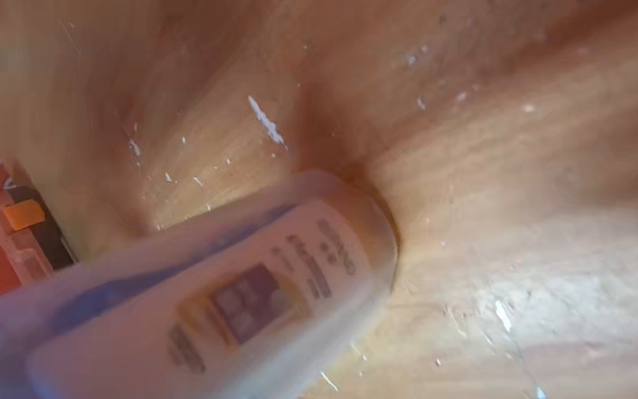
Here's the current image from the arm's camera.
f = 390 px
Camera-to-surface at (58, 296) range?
Around 11.7 cm.
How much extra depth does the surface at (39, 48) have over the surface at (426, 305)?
Around 24.3 cm.
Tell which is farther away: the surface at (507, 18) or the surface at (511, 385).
The surface at (511, 385).
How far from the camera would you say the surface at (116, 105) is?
Around 33.5 cm.
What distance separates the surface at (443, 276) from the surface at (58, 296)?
Around 12.7 cm.
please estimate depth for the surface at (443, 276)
Around 15.6 cm.
